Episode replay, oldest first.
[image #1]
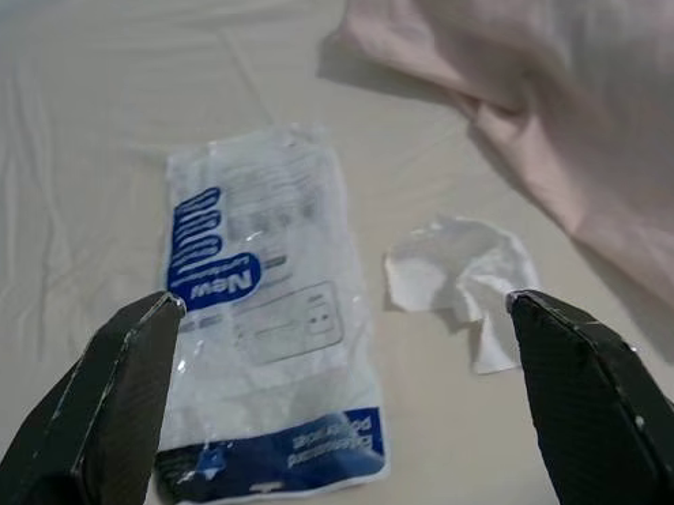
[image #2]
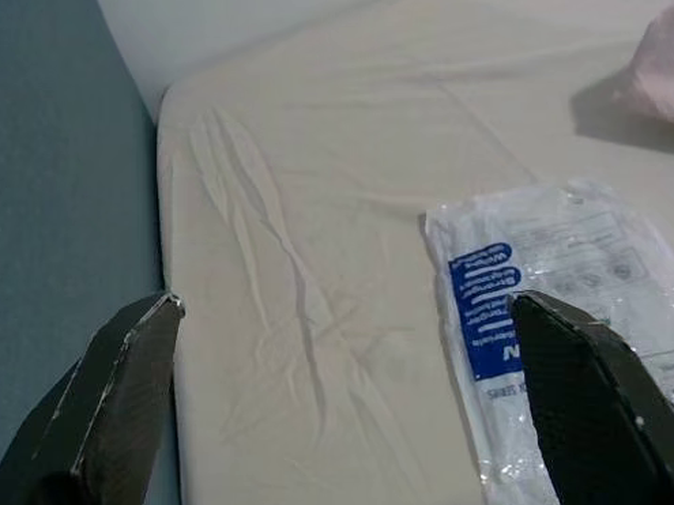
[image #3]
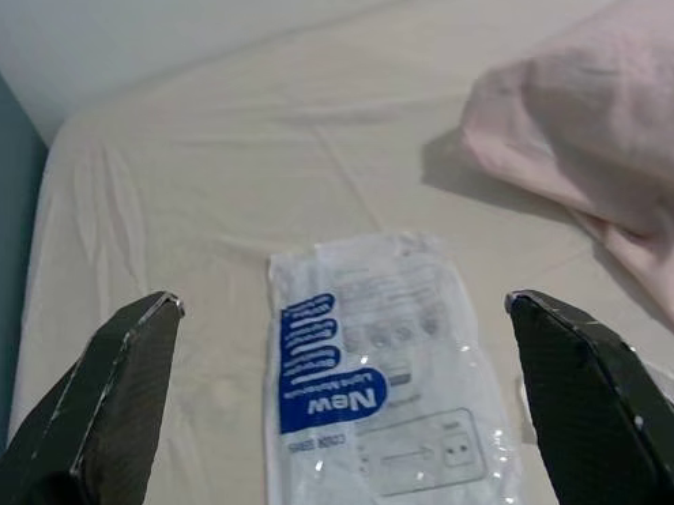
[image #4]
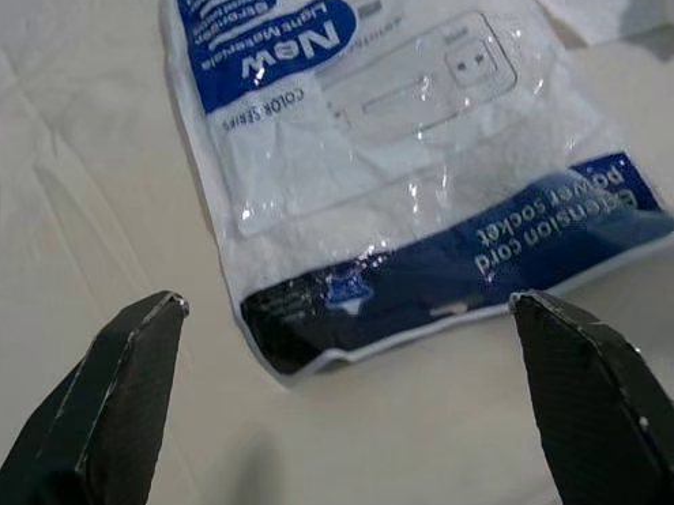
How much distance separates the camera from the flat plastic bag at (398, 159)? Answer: 25.7 centimetres
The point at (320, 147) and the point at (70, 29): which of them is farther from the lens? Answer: the point at (70, 29)
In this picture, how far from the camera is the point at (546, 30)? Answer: 27.6 centimetres
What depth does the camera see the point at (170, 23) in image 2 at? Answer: 77.4 centimetres
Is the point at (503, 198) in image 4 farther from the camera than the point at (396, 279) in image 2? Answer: no
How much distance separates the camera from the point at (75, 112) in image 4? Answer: 30.5 centimetres
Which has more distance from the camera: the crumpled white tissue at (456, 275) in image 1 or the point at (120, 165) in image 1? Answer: the point at (120, 165) in image 1
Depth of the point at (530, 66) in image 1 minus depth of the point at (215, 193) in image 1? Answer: -7.7 centimetres
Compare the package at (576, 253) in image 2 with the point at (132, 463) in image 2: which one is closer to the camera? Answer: the point at (132, 463) in image 2
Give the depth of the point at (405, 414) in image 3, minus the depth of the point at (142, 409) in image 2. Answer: 33.2 centimetres
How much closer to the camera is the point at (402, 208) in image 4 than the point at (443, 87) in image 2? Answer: 43.5 centimetres
